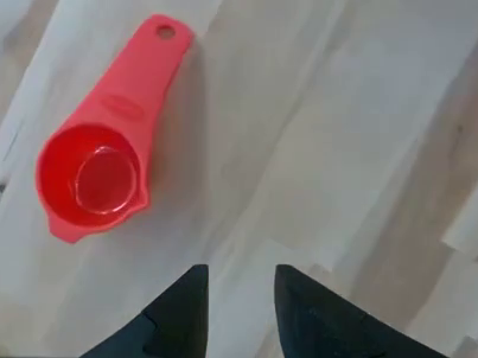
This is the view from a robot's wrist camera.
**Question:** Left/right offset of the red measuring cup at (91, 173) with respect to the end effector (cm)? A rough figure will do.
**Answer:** Left: 8 centimeters.

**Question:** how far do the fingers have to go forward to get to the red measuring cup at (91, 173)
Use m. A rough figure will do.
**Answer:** 0.13 meters.

